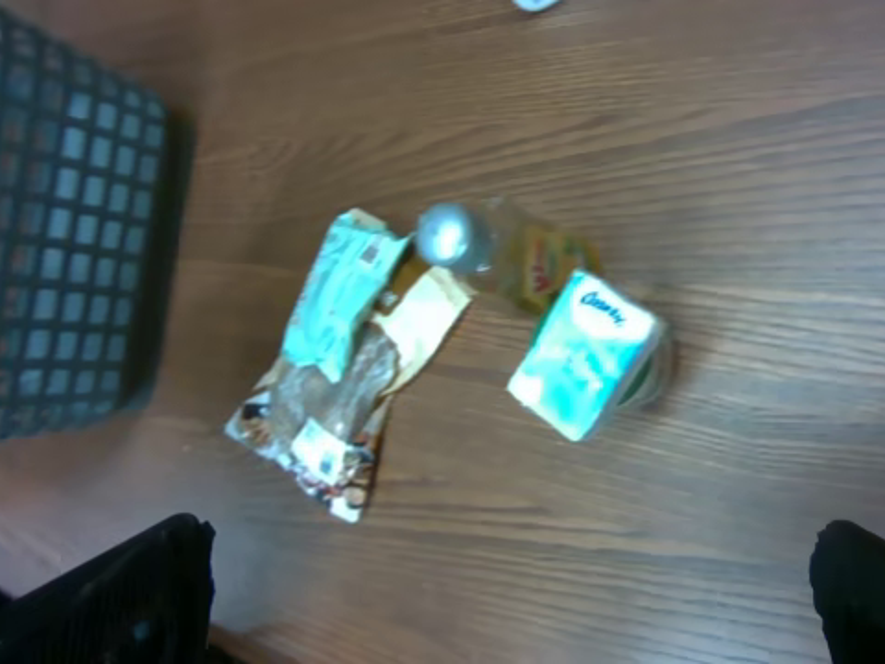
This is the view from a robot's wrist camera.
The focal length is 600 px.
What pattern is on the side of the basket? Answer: It has a grid of small square openings.
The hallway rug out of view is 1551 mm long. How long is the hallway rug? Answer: 1551 mm
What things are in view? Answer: Basket, bottle, packets, teal and white pack, gripper fingers
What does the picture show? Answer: A wooden surface seen from above holds a bottle, a teal and white pack and some packets, with a grid-patterned basket on the left and dark gripper fingers at the bottom corners.
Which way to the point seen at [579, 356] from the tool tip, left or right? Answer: Right.
